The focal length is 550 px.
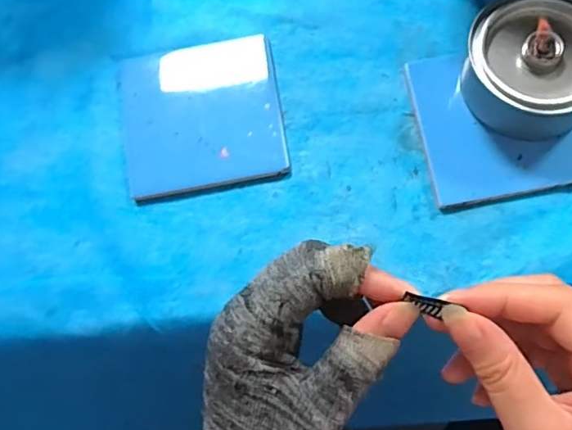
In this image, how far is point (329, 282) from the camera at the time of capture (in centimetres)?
21.3

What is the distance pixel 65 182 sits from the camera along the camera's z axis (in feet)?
1.262

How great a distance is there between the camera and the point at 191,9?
1.357 ft

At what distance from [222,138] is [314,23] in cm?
10.7

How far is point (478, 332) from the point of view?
0.665 ft

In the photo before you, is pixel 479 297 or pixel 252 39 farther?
pixel 252 39

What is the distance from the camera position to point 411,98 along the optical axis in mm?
358

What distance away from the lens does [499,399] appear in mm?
203

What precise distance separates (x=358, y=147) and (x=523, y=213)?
11.1cm

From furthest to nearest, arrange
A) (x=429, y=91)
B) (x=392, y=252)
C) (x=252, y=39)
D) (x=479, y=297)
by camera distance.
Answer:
(x=252, y=39) → (x=429, y=91) → (x=392, y=252) → (x=479, y=297)

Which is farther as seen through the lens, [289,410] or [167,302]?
[167,302]

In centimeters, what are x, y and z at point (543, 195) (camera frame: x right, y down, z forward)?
(15.9, -1.2, 32.6)

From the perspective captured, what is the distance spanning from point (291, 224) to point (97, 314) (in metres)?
0.134

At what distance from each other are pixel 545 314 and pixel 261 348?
0.112 m

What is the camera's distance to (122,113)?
1.292ft

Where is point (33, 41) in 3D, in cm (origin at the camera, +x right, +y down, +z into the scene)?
(-18.7, -12.9, 43.5)

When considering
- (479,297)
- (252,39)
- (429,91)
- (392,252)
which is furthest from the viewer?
(252,39)

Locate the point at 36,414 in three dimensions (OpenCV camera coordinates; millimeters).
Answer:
(-257, 207, 578)

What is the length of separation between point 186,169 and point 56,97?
0.118 meters

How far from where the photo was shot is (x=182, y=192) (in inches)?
14.30

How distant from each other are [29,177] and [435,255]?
27.8cm

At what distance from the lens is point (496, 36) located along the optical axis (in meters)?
0.328

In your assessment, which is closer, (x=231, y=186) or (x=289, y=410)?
(x=289, y=410)
